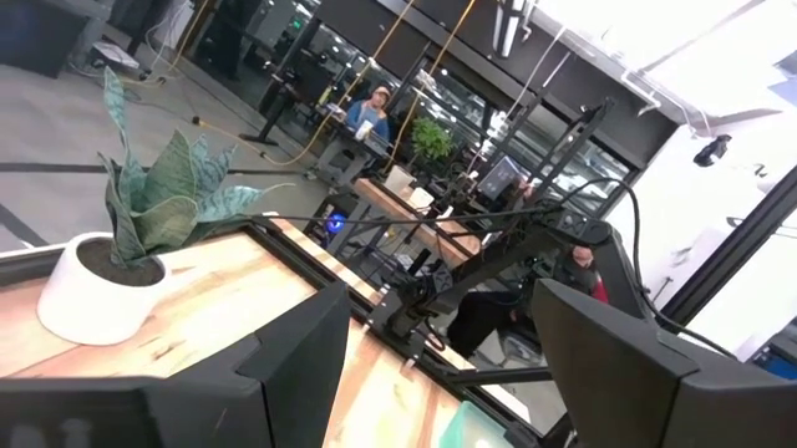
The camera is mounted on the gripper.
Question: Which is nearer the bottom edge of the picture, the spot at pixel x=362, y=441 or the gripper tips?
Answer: The spot at pixel x=362, y=441

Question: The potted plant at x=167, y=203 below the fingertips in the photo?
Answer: No

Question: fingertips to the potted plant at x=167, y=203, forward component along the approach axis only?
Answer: 22.6 cm

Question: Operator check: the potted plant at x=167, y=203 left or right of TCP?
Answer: Left

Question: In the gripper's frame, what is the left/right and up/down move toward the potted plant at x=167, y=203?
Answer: Left by 20.9 cm, down by 4.0 cm

